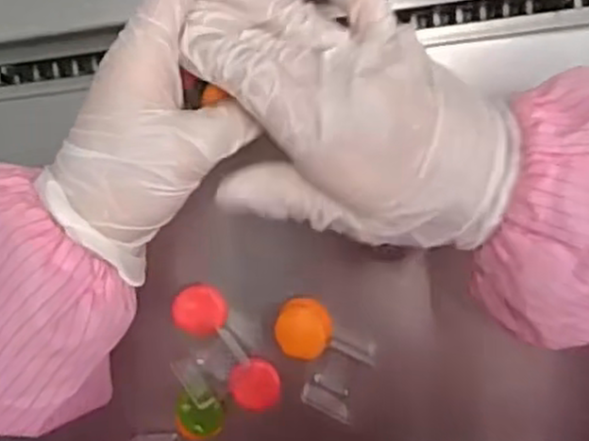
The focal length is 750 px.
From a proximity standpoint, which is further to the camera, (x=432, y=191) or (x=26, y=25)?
(x=26, y=25)

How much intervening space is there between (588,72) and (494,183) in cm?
6.3

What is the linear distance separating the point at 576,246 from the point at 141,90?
165 mm

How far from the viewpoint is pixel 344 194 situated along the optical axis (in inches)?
10.82

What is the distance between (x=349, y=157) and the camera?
0.882 feet

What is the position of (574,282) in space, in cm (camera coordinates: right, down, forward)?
(9.9, 2.1, 27.8)

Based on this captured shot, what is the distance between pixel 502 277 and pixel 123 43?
16.8 cm

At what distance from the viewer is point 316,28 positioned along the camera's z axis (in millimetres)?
286

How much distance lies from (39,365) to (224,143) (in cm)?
10.6

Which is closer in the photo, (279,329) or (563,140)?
(563,140)

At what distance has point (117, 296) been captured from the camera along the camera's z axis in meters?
0.287

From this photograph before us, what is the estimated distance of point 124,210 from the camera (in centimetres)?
27.5

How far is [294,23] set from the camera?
28.7 centimetres

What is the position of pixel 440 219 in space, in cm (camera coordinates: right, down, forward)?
(5.4, -0.1, 28.7)

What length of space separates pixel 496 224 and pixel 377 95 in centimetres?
6.6

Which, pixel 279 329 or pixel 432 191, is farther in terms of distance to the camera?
pixel 279 329

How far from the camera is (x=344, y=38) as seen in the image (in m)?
0.287

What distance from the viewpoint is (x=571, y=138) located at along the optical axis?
0.274 meters

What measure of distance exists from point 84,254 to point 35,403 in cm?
5.7

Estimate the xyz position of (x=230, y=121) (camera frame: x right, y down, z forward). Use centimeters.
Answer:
(-2.5, -3.8, 28.3)

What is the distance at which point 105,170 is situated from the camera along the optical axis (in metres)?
0.272
